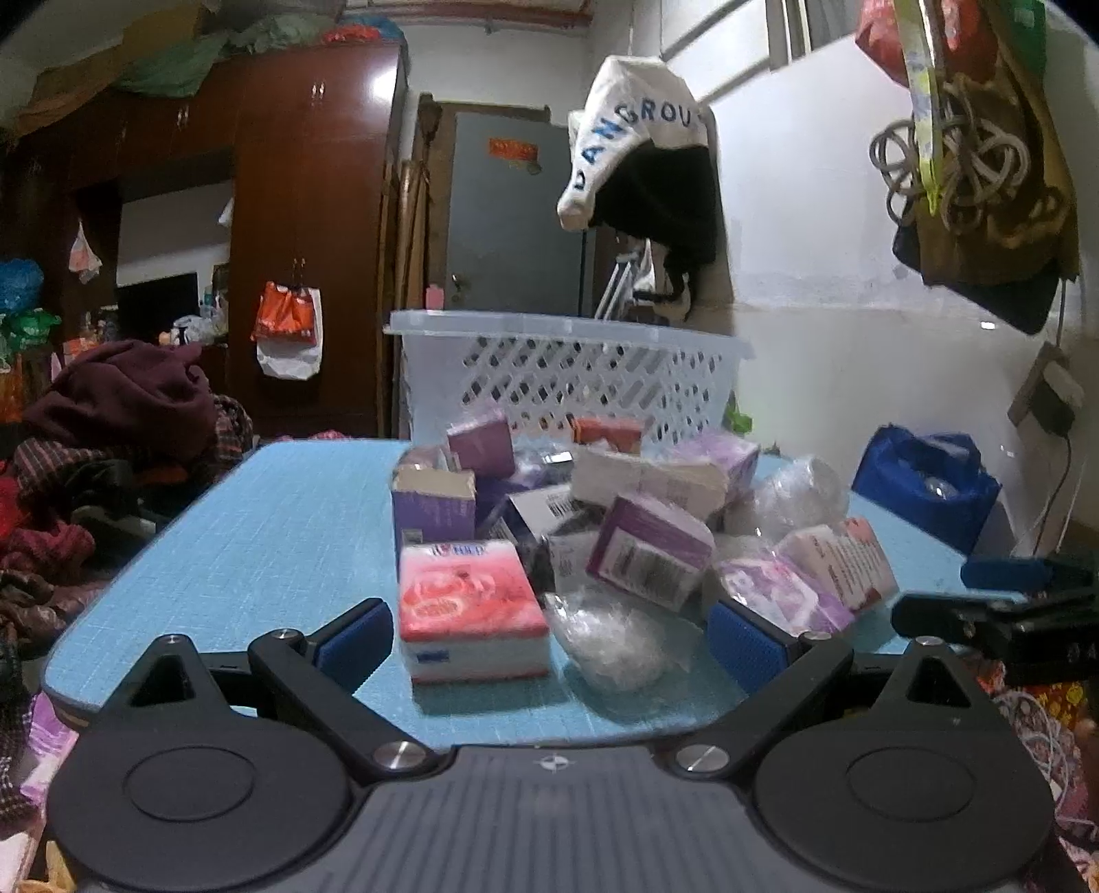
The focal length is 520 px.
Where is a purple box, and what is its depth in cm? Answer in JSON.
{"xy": [650, 547], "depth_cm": 18.7}
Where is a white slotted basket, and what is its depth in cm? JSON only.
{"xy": [571, 375], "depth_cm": 35.2}
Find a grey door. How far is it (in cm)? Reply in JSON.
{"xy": [516, 220], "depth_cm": 251.2}
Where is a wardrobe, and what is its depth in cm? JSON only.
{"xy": [310, 227], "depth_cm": 201.0}
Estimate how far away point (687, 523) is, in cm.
19.2
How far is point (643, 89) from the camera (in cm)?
114.2
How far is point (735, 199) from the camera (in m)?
1.22
